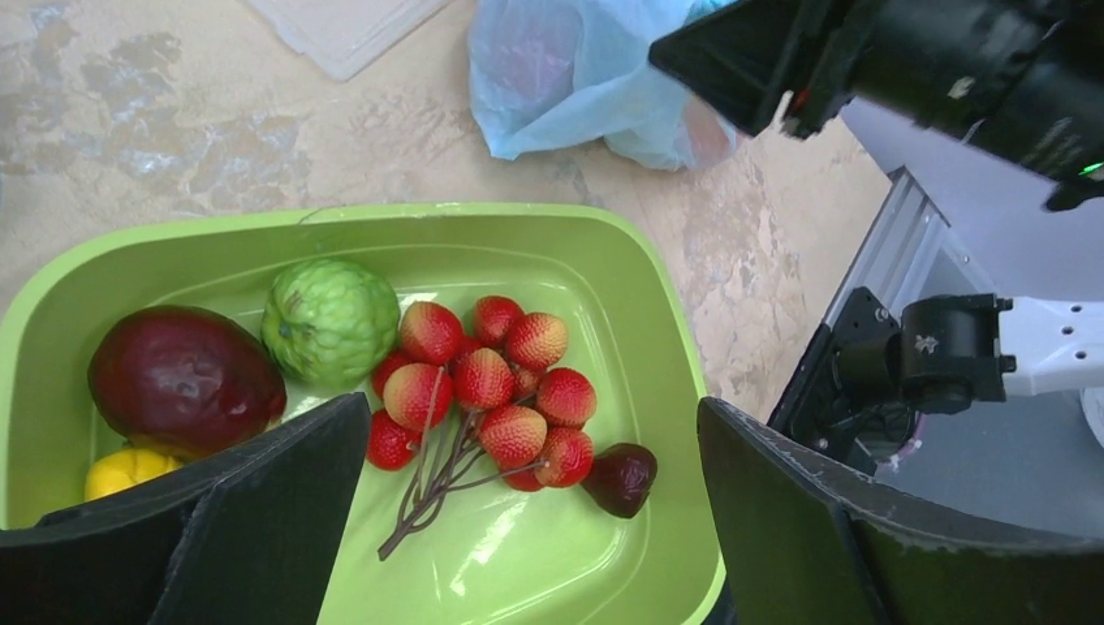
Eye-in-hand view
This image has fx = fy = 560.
1. Turn this picture upside down. Is the lumpy green ball then on the right or left of the small dark fruit seen at (621, 478)?
(A) left (B) right
(B) right
2. If a person described the small dark fruit seen at (621, 478) as being to the left of the lumpy green ball here, did they get it right?
(A) no (B) yes
(A) no
3. A curtain is raised over the photo from its bottom edge. Which of the small dark fruit seen at (621, 478) or the lumpy green ball gets covered first?
(A) the lumpy green ball (B) the small dark fruit
(B) the small dark fruit
